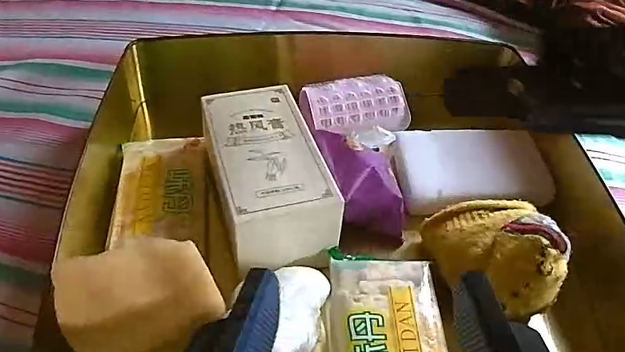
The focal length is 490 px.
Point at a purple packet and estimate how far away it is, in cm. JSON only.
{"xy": [368, 189], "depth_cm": 25.2}
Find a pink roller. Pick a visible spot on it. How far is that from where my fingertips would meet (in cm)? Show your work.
Where the fingertips would meet: pixel (362, 281), depth: about 13.1 cm
Pink roller: pixel (354, 103), depth: about 30.7 cm
Ahead = object depth - fingertip depth = 30.7 - 13.1 = 17.6 cm
Right of the fingertips: about -0.6 cm
Down from the fingertips: about -6.6 cm
Distance = sqrt(ahead^2 + right^2 + down^2) = sqrt(17.6^2 + (-0.6)^2 + (-6.6)^2) = 18.8 cm
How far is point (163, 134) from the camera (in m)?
0.318
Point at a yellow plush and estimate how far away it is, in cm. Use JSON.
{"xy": [497, 246], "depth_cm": 22.4}
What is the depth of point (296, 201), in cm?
21.6
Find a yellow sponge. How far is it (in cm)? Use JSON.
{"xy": [137, 305], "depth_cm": 16.1}
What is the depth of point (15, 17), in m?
0.397
